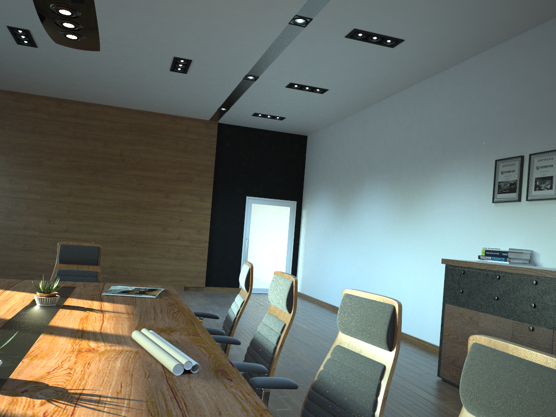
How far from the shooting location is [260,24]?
5.47 metres

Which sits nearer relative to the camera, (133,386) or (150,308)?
(133,386)

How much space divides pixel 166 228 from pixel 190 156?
162 cm

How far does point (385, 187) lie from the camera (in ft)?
25.2

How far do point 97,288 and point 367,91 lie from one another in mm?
5369

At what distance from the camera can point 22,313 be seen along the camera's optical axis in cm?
270

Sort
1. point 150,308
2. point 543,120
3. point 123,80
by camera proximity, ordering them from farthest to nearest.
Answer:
point 123,80, point 543,120, point 150,308

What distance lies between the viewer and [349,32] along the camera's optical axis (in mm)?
5488

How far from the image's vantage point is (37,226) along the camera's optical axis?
371 inches

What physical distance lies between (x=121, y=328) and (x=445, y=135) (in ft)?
17.0

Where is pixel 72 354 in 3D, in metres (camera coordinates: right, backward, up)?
(-0.83, -1.93, -0.50)

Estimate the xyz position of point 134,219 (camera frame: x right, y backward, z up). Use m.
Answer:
(-2.98, -9.97, 0.23)

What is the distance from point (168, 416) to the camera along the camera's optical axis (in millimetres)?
1373

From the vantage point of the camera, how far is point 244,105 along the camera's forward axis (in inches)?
354

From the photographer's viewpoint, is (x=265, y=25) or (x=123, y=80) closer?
(x=265, y=25)

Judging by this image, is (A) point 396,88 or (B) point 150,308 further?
(A) point 396,88

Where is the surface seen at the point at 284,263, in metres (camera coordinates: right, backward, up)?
(0.16, -11.12, -0.76)

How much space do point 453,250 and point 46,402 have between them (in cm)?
540

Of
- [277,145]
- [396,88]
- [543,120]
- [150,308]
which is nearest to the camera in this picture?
[150,308]

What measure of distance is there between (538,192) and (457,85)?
6.67ft

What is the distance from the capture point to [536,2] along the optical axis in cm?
453

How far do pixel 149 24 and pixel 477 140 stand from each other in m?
4.14

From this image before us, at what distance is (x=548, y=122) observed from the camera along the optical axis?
477cm
